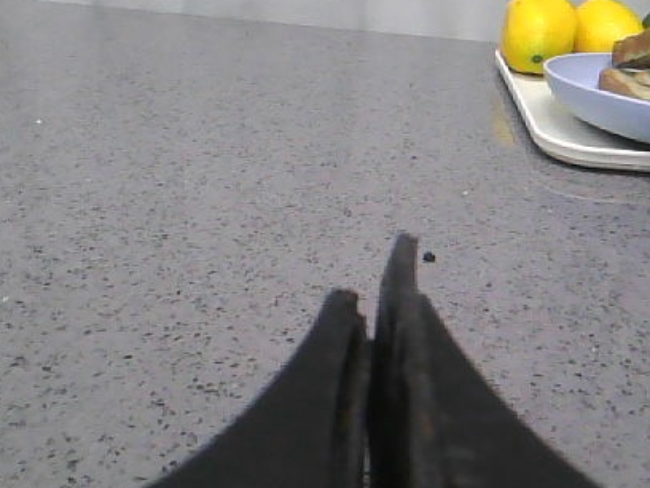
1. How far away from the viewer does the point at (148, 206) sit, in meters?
It's roughly 0.378 m from the lens.
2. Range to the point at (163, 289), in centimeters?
Around 31.3 cm.
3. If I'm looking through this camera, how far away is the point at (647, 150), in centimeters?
I'd say 46.5 cm.
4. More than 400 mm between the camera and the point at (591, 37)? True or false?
true
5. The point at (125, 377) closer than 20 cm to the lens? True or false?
false
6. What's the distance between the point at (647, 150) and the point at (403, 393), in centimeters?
Close to 42.4 cm.
